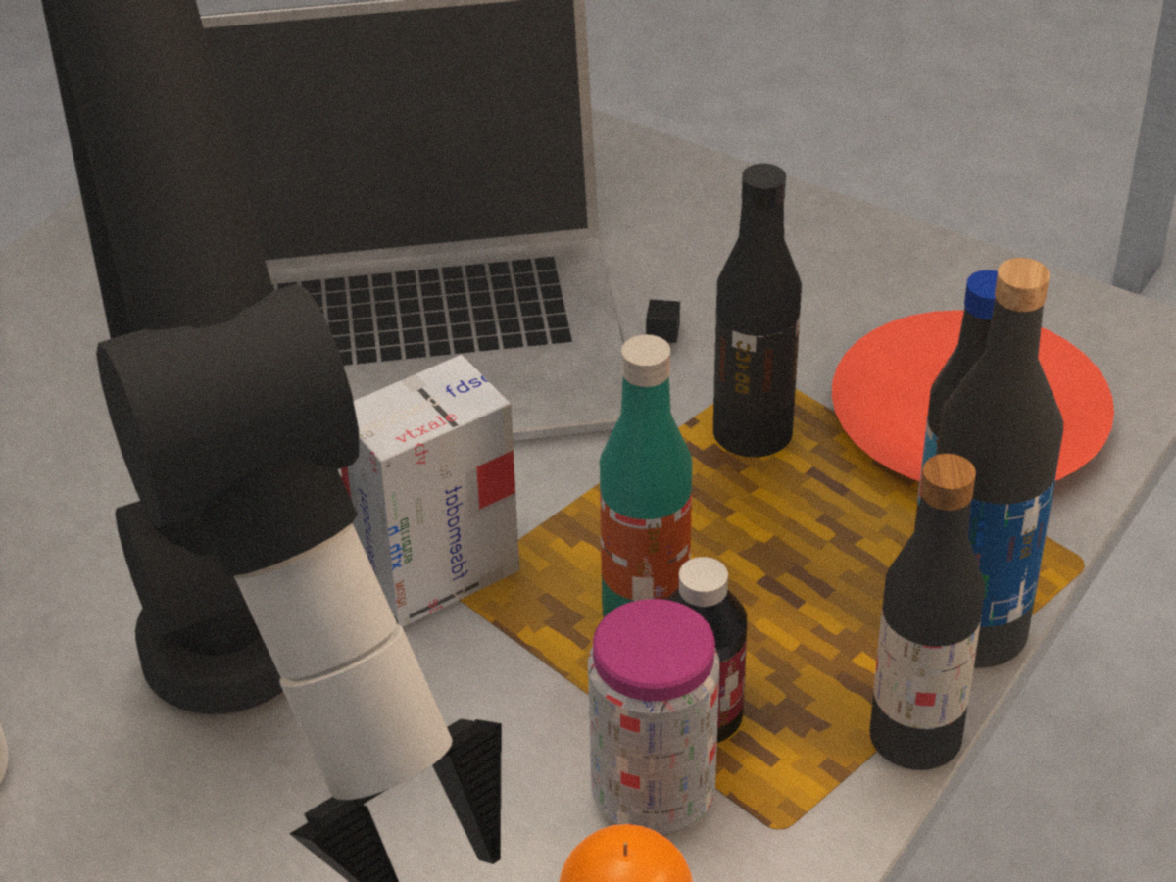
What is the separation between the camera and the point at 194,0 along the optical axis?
1.033 metres

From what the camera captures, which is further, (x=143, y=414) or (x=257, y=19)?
(x=257, y=19)

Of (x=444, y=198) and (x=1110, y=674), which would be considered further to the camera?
(x=1110, y=674)

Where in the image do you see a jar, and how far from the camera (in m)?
(653,714), 1.275 m

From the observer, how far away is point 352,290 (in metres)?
1.755

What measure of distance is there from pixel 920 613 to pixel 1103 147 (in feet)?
6.727

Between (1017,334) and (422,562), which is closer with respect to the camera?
(1017,334)

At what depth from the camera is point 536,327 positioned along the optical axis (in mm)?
1714

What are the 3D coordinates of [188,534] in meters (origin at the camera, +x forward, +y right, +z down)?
(1.355, -0.248, 0.058)

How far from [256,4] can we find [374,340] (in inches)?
77.91

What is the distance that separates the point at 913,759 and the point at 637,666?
22.0 centimetres

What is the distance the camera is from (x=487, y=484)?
145.9cm

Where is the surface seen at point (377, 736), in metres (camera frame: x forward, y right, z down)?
(0.988, -0.095, 0.134)

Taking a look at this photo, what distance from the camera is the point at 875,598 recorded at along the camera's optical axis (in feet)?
4.937

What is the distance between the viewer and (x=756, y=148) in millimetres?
3213

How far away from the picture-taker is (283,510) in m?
0.965

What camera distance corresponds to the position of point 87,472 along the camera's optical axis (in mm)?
1616

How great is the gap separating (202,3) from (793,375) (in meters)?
2.216
